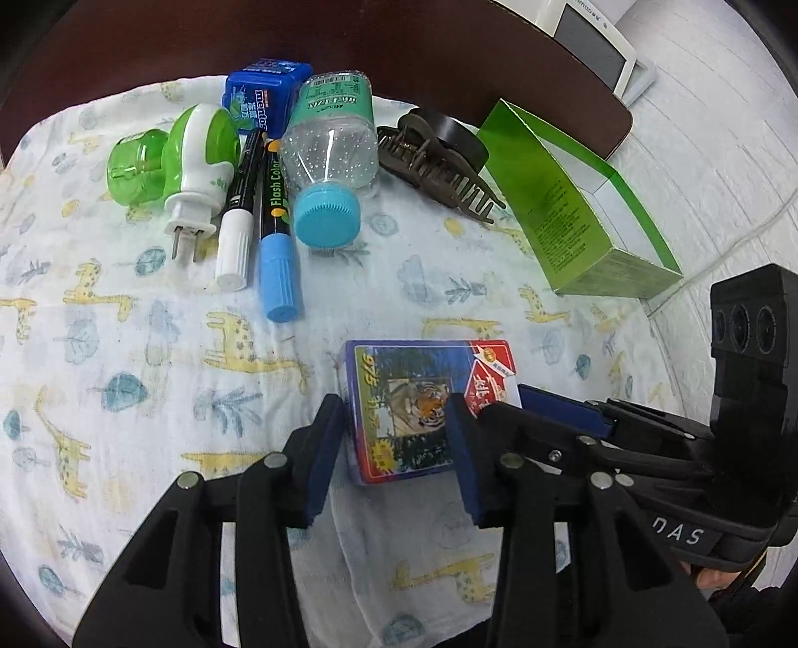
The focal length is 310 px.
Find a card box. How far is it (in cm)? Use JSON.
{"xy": [413, 408], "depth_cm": 12.1}
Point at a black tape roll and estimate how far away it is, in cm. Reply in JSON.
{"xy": [459, 134], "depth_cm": 18.1}
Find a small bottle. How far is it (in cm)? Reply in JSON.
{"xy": [334, 154], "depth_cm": 12.8}
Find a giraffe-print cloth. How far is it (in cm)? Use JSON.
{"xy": [149, 349], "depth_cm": 10.1}
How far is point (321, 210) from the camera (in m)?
0.118
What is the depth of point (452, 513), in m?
0.120
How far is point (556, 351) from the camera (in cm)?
19.5
